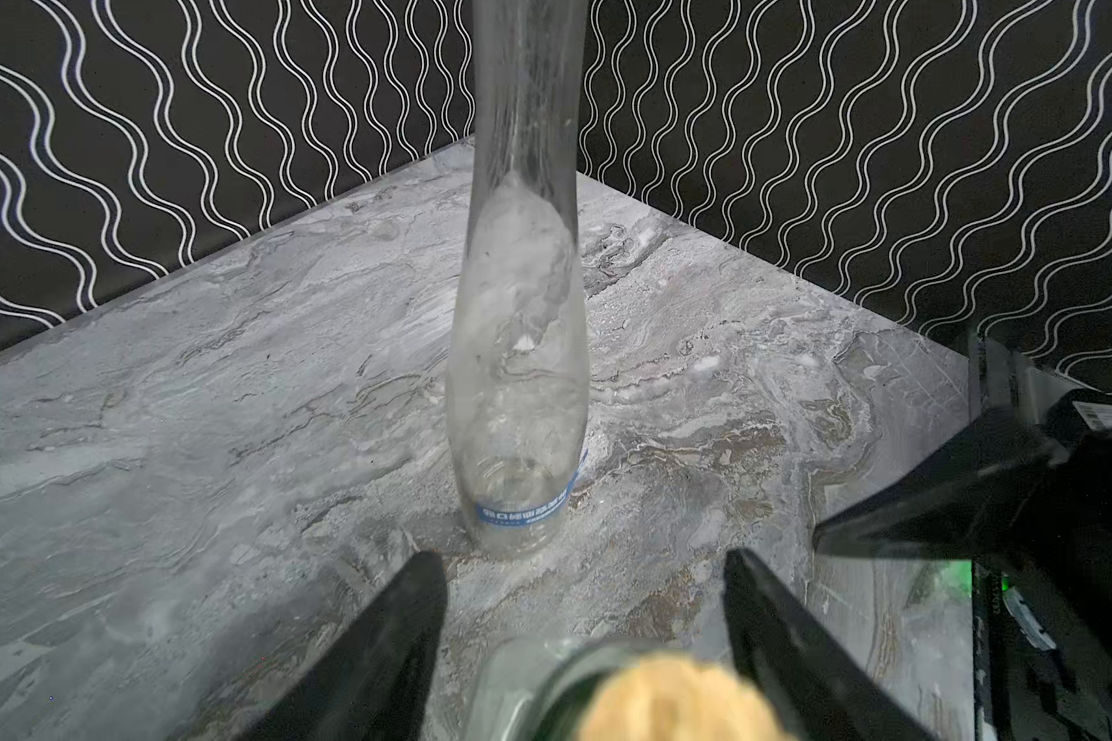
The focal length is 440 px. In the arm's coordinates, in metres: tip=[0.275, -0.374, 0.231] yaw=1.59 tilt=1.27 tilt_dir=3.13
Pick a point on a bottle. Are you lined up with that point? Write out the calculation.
Bottle: at (517, 373)
Going straight down, the gripper lands at: (543, 718)
Offset right in the image ≈ -0.024 m
Offset up in the image ≈ 0.081 m
Image right, in the arm's axes = (cos(yaw), sin(yaw)) = (cos(1.59), sin(1.59)) = (-0.019, 1.000)
Image up, in the arm's axes = (-sin(yaw), cos(yaw)) = (-1.000, -0.019)
Move = offset right × image right + offset up × image up = -0.024 × (-0.019, 1.000) + 0.081 × (-1.000, -0.019) = (-0.081, -0.026) m
Goal = tip + move = (0.275, -0.374) + (-0.081, -0.026) = (0.194, -0.400) m
Distance to move = √((-0.081)² + (-0.026)²) = 0.085 m
Lined up (within 0.02 m)? 0.085 ≥ 0.02, so no
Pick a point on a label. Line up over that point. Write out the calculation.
Label: at (496, 517)
Going straight down, the gripper lands at: (543, 718)
Offset right in the image ≈ -0.036 m
Offset up in the image ≈ 0.071 m
Image right, in the arm's axes = (cos(yaw), sin(yaw)) = (cos(1.59), sin(1.59)) = (-0.019, 1.000)
Image up, in the arm's axes = (-sin(yaw), cos(yaw)) = (-1.000, -0.019)
Move = offset right × image right + offset up × image up = -0.036 × (-0.019, 1.000) + 0.071 × (-1.000, -0.019) = (-0.070, -0.037) m
Goal = tip + move = (0.275, -0.374) + (-0.070, -0.037) = (0.205, -0.411) m
Distance to move = √((-0.070)² + (-0.037)²) = 0.079 m
Lined up to begin with (within 0.02 m)? 0.079 ≥ 0.02, so no
